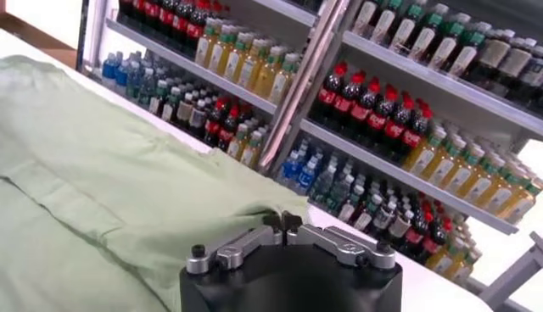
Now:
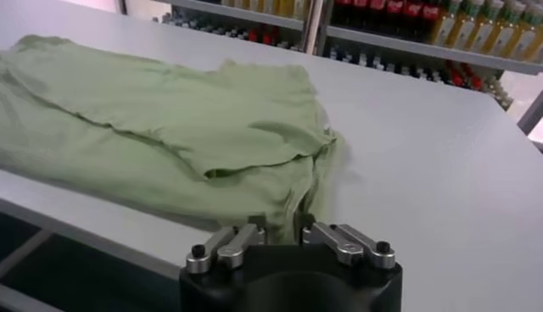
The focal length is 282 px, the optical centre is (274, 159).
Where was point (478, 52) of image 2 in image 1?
[453, 194]
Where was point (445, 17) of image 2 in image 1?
[425, 148]
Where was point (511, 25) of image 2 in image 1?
[489, 176]
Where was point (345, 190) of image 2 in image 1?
out of view
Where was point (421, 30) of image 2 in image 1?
[399, 153]
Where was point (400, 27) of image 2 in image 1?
[377, 143]
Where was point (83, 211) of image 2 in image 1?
out of view
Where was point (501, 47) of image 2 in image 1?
[476, 196]
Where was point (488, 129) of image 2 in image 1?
out of view
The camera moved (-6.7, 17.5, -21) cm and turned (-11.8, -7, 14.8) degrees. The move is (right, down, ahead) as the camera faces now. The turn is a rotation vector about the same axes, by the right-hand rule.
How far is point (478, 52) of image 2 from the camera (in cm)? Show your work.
Same point in image 1: (453, 194)
Lens distortion: small
Corrected for the turn = (453, 194) rotated by (11.8, 7, -14.8) degrees = (504, 80)
Shift in y = 80 - 52 = 28 px
Pixels from centre = 80 - 159 = -79 px
Depth = (focal length × move down - pixels from centre × move ahead) / shift = (282 × 17.5 - (-79) × (-21)) / 28 = (4935 - 1659) / 28 = 3276 / 28 = 117.0 cm
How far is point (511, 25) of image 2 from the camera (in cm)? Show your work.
Same point in image 1: (489, 176)
Lens distortion: small
Corrected for the turn = (489, 176) rotated by (11.8, 7, -14.8) degrees = (546, 48)
Shift in x = 546 - 511 = 35 px
Pixels from centre = 546 - 274 = 272 px
Depth = (focal length × move right - pixels from centre × move ahead) / shift = (282 × (-6.7) - 272 × (-21)) / 35 = (-1889.4 - (-5712)) / 35 = 3822.6 / 35 = 109.2 cm
